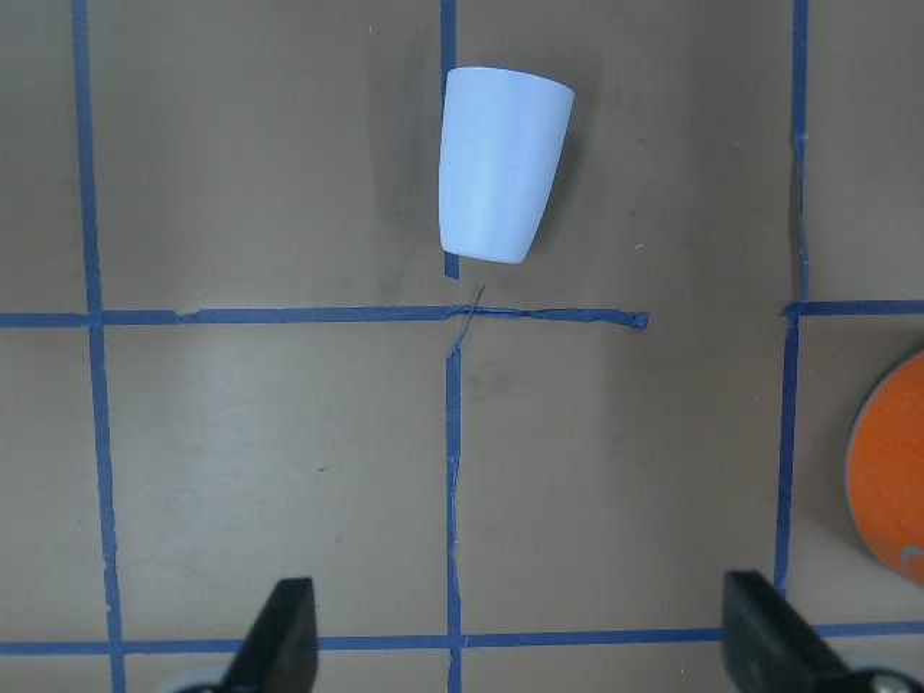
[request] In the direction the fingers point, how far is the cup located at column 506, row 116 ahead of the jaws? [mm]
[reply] ~244 millimetres
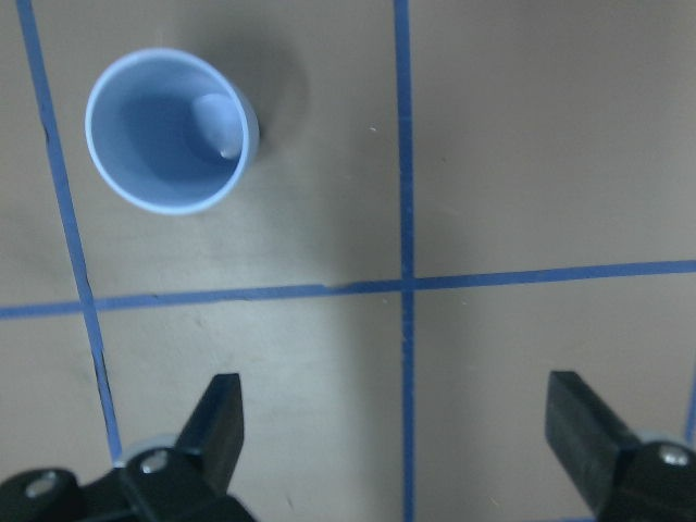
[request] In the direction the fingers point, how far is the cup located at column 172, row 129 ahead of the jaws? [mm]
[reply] ~192 millimetres
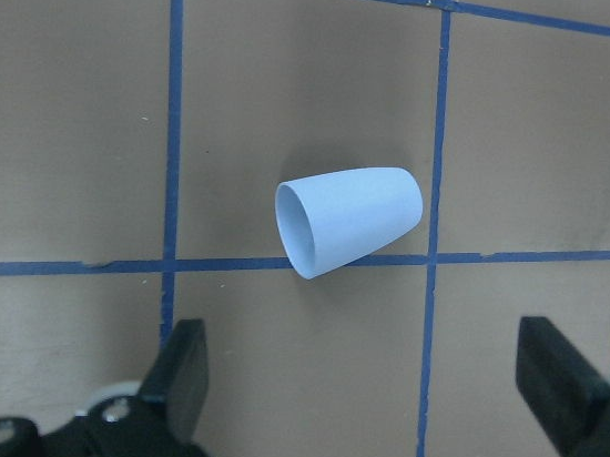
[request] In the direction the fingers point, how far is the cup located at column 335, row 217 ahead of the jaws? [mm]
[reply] ~224 millimetres
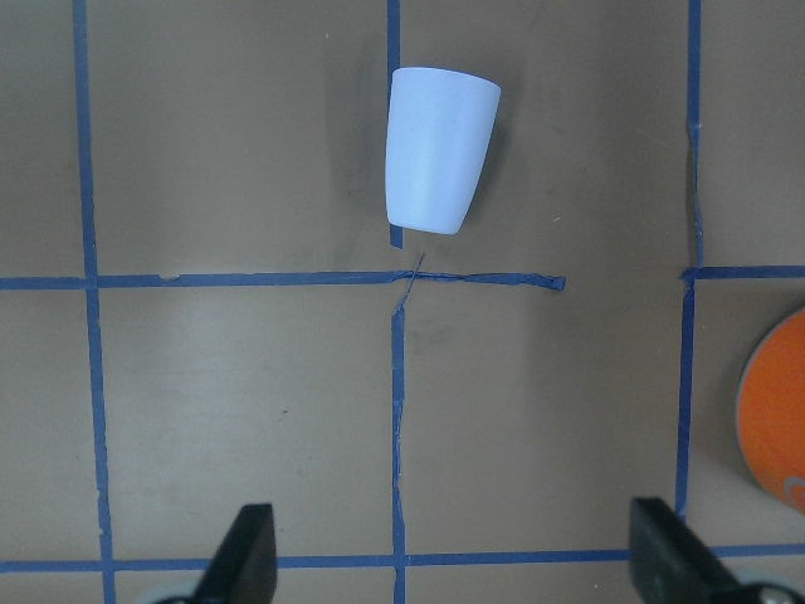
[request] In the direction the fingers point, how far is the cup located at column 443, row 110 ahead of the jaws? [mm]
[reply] ~252 millimetres
